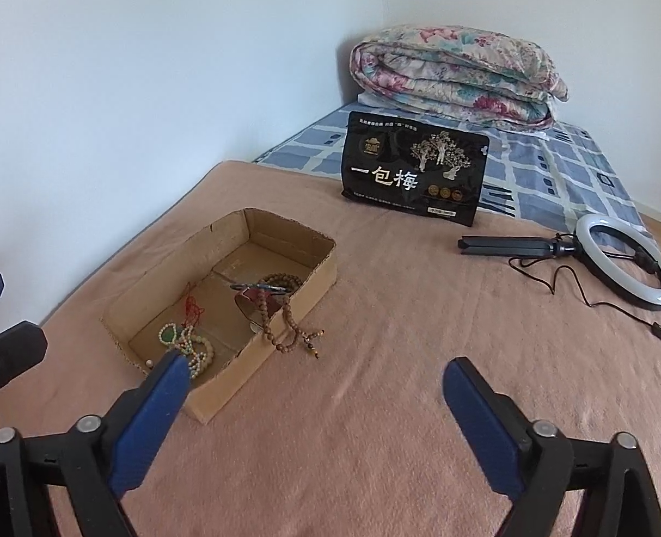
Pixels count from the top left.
Q1. Is the spot at (295, 514) further back in the scene than the cardboard box located at (224, 313)? Return a boolean.
A1. False

Q2. What is the distance between the camera and the spot at (534, 125)? Use a full sentence.
A2. The camera is separated from the spot at (534, 125) by 0.893 m.

Q3. What is the distance between the camera and the spot at (574, 378)? Use a full sentence.
A3. The spot at (574, 378) appears at a camera distance of 0.303 m.

